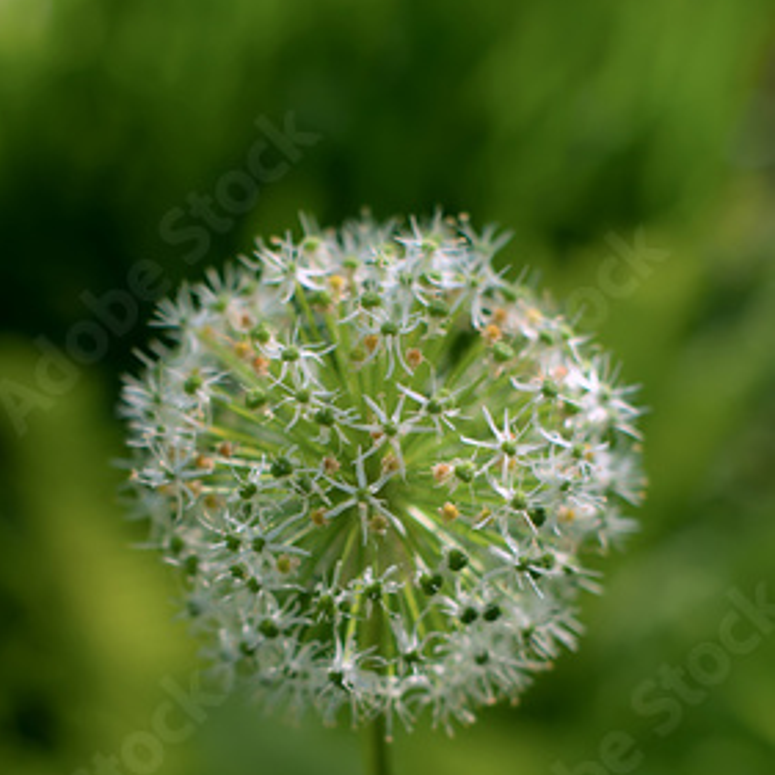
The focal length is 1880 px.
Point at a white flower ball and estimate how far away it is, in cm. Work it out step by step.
Position in the image: (379, 467)
Endpoints: (224, 274), (539, 666)
Span in the image = √((539 - 224)² + (666 - 274)²) = 503 px
True span ≈ 7.7 cm
Depth = focal length × true span / span in the image = 1880 × 7.7 / 503 = 28.8 cm
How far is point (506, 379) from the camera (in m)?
0.29
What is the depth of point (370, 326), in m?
0.29
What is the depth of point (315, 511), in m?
0.28
